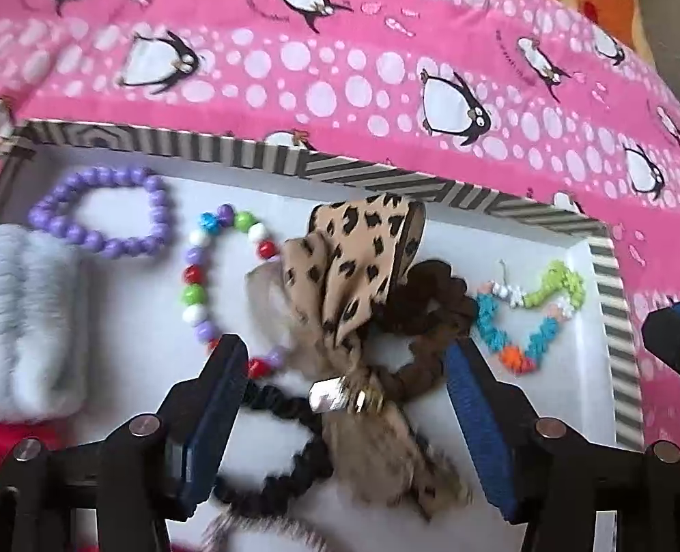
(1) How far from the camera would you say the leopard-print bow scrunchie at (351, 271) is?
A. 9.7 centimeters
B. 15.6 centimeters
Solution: B
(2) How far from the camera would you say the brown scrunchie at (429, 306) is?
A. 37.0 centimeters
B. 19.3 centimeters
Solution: B
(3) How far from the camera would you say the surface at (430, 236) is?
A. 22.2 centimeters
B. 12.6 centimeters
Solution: A
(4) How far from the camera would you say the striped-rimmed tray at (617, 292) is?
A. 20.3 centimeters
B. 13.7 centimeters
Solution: A
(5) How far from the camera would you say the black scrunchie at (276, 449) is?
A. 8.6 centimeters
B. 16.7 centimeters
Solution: B
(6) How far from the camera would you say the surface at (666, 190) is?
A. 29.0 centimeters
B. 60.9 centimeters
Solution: A
